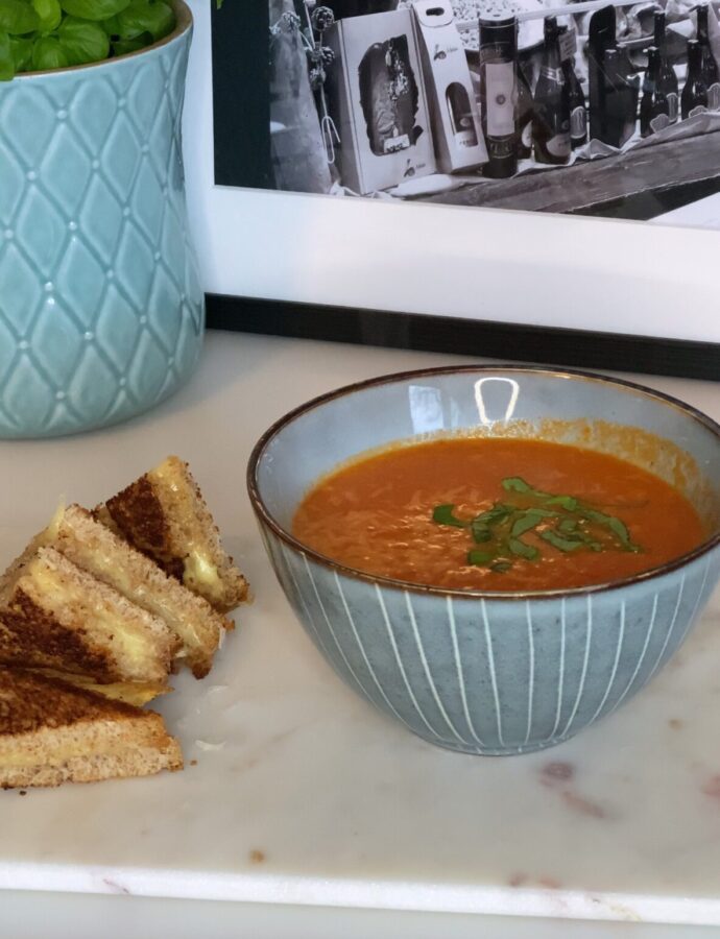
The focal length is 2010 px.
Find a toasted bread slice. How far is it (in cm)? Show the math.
Position in the image: (140, 584)
Edges: (58, 518), (217, 647)
Size in the image = √((217 − 58)² + (647 − 518)²) = 205 px
Actual size ≈ 6.5 cm
Depth = focal length × actual size / size in the image = 2010 × 6.5 / 205 = 63.7 cm
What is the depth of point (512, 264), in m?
0.815
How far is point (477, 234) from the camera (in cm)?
81.1
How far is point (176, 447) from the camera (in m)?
0.779
